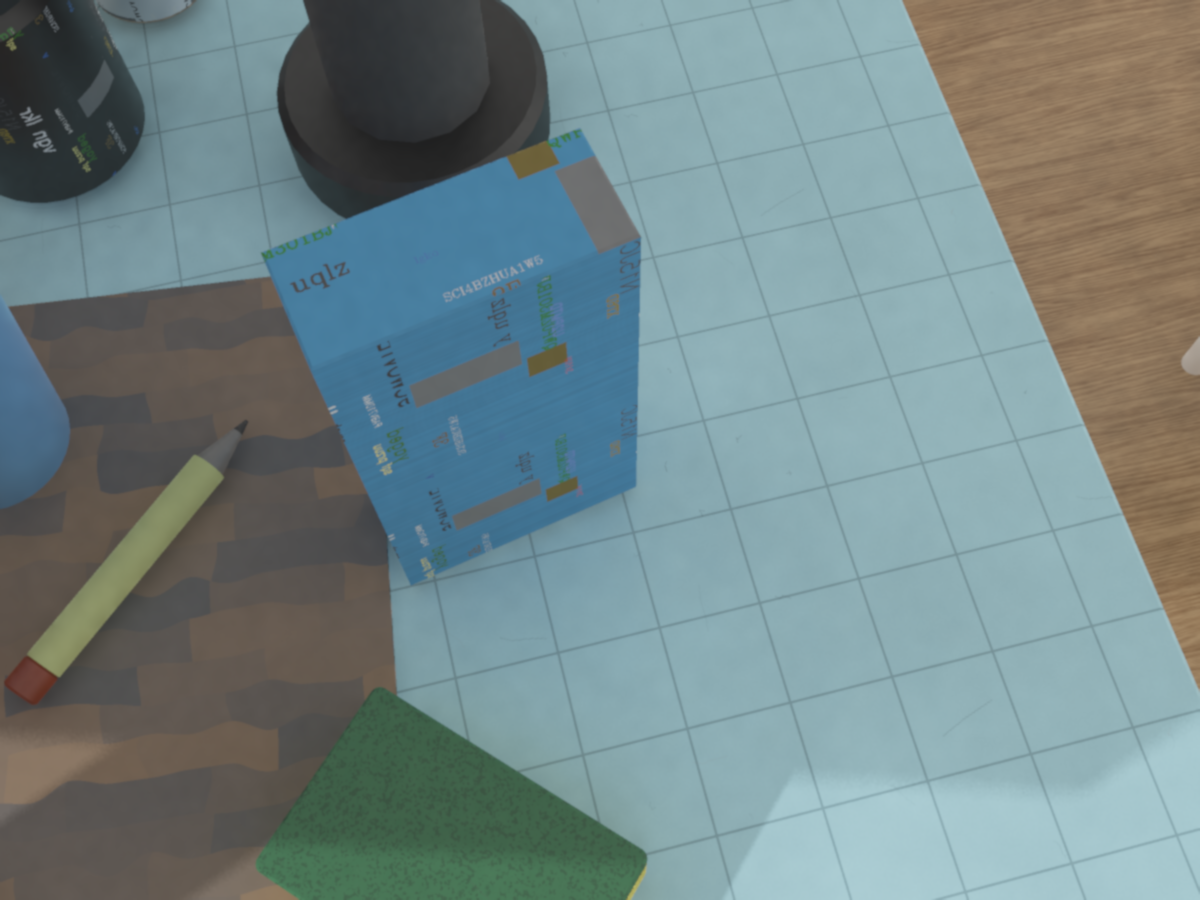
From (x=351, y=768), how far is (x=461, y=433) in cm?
11.8

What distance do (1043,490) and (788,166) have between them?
0.169 metres

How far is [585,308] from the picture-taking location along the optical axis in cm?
37.1

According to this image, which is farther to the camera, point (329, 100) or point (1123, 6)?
point (1123, 6)

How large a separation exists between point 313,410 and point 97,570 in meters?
0.097

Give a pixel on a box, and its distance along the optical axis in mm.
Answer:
(478, 349), 364 mm

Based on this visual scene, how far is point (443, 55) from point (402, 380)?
18.4 cm

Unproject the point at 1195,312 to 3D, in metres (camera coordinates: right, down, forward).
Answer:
(0.690, -0.159, 1.588)

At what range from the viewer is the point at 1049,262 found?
161.8 cm

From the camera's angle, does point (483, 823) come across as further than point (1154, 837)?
No

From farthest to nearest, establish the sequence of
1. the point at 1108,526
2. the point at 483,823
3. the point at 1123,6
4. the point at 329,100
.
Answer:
the point at 1123,6, the point at 329,100, the point at 1108,526, the point at 483,823

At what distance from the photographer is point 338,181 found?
53.0 cm

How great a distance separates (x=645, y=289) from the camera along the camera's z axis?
54.4cm

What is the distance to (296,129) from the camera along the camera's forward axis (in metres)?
0.535

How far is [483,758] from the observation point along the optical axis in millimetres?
437

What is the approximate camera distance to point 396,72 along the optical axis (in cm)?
49.4

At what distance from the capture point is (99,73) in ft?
1.729

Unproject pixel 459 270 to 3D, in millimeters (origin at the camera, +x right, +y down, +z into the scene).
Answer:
(-36, -45, 347)
